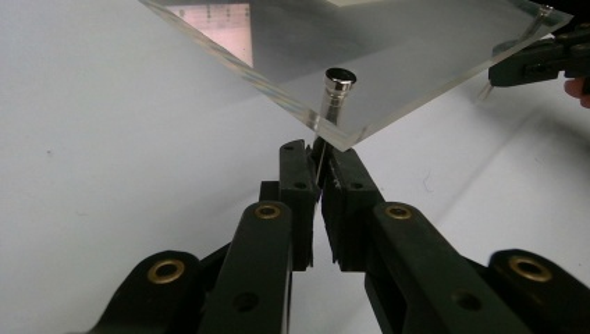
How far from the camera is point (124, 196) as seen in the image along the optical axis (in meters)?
0.13

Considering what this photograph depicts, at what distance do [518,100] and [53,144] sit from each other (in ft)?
1.15

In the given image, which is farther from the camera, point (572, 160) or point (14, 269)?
point (572, 160)

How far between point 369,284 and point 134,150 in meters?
0.12

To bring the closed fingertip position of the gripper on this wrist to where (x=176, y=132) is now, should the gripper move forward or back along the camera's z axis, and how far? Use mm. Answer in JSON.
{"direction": "forward", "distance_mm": 44}

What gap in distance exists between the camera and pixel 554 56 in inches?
8.23

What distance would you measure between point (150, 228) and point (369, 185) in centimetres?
9.4

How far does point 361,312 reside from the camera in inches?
5.13

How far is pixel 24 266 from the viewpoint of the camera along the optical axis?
10.7 centimetres

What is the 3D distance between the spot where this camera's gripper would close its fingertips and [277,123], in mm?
75

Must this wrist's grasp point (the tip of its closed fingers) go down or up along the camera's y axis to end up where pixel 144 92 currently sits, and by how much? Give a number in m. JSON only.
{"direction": "up", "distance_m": 0.043}

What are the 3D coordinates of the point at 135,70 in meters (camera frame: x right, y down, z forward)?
(-0.091, -0.055, 0.171)

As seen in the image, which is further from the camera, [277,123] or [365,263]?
[277,123]

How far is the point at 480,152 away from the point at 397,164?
0.259ft

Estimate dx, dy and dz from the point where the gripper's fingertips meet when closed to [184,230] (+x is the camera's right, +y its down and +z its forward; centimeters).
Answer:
(-5.7, 2.5, 1.8)

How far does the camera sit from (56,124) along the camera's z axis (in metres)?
0.14

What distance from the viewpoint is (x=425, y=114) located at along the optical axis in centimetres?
22.5

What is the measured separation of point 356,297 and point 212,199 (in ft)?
0.26

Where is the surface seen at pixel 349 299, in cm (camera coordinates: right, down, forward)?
(2.4, 5.8, 13.2)

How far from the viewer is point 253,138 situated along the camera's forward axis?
0.17 meters

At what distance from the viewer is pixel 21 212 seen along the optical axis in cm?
11.6

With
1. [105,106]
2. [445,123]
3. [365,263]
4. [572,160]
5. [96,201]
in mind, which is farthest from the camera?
[572,160]

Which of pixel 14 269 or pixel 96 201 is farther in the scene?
pixel 96 201

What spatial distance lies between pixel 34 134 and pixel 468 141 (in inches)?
10.22

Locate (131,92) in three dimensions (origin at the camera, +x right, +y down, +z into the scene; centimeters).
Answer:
(-8.8, -4.0, 16.2)

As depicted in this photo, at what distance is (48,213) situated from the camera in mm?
118

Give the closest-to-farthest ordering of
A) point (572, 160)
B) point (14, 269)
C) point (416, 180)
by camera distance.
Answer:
1. point (14, 269)
2. point (416, 180)
3. point (572, 160)
